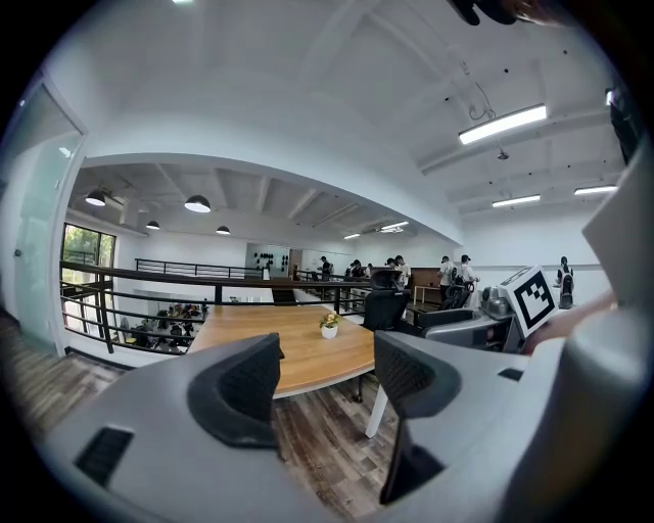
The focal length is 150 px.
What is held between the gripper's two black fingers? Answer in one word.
Nothing

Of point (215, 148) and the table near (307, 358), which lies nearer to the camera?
Of point (215, 148) and the table near (307, 358), the camera is closer to the table near (307, 358).

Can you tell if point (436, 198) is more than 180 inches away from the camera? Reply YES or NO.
NO

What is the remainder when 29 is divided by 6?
The remainder is 5, because 6 times 4 is 24 and 29 minus 24 is 5.

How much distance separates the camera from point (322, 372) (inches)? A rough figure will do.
Seen from the camera, point (322, 372) lies at a depth of 20 inches.

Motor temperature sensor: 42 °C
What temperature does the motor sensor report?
42 °C

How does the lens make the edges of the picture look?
Curved, with dark corners

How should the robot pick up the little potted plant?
Grip the white pot gently by its sides and keep it upright, without squeezing the leaves.

